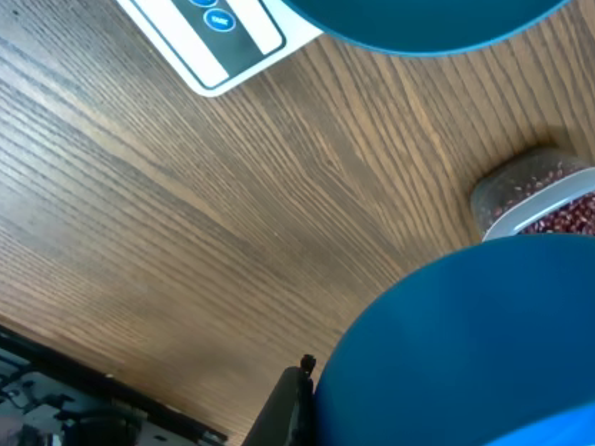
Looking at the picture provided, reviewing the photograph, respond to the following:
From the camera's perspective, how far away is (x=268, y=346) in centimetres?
45.2

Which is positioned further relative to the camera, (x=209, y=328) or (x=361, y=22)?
(x=209, y=328)

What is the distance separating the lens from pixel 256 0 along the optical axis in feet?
0.785

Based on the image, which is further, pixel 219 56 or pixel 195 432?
pixel 195 432

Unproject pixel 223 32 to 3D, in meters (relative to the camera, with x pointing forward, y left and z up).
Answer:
(0.250, 0.038, 0.101)

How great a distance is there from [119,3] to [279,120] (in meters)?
0.109

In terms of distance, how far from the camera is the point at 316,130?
313mm

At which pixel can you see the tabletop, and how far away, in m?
[89,229], 0.341 m

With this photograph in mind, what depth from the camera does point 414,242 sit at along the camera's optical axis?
387 millimetres

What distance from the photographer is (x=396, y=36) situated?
0.601ft

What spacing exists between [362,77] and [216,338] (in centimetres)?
26.9

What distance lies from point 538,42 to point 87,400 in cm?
45.6

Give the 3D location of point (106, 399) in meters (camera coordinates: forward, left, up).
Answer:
(0.429, 0.172, -0.160)

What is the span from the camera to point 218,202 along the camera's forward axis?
340 millimetres

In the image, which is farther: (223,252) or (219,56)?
(223,252)

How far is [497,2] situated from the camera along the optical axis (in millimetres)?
187

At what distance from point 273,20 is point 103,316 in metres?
0.282

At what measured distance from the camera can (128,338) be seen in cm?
41.9
